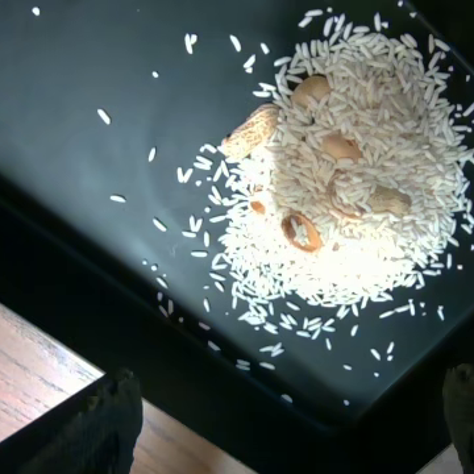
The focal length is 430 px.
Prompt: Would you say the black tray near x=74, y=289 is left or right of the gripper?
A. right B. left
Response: B

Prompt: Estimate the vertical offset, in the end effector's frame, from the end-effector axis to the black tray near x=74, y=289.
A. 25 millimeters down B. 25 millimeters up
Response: A

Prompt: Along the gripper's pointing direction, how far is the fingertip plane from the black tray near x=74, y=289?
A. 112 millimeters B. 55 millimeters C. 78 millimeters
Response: C

